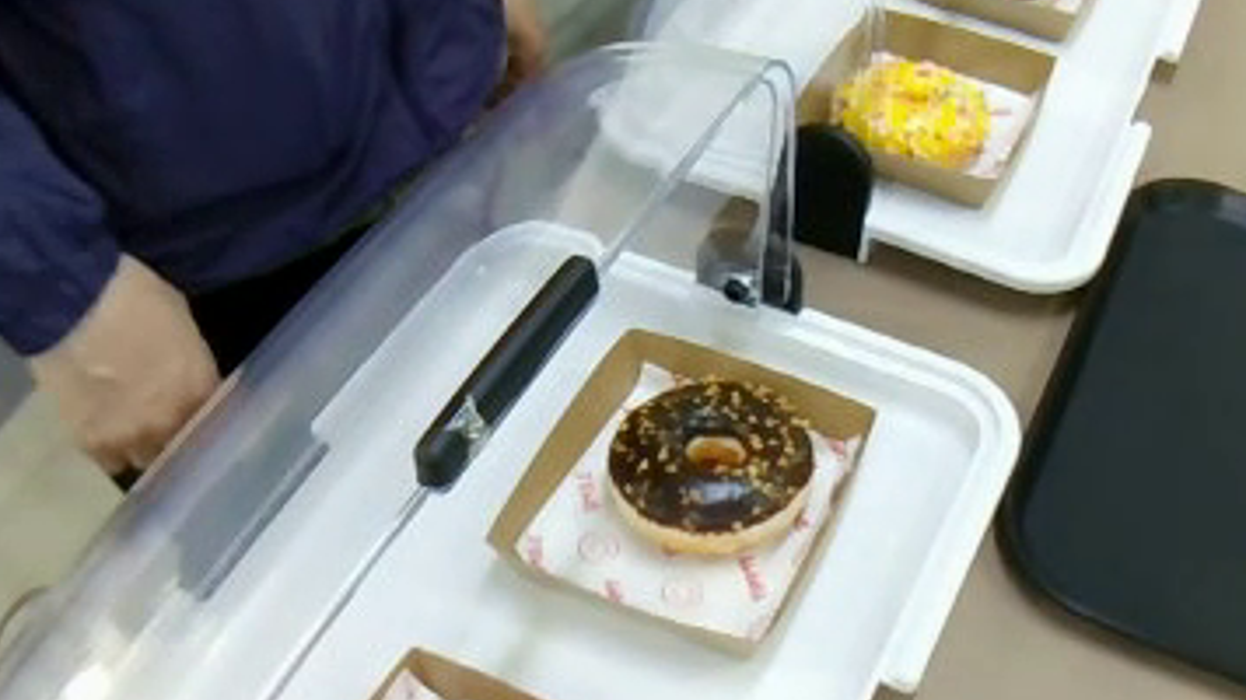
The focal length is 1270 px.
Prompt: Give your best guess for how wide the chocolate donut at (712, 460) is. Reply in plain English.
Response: I'd put it at 0.092m.

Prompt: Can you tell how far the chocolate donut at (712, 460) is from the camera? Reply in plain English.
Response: Close to 0.574m.

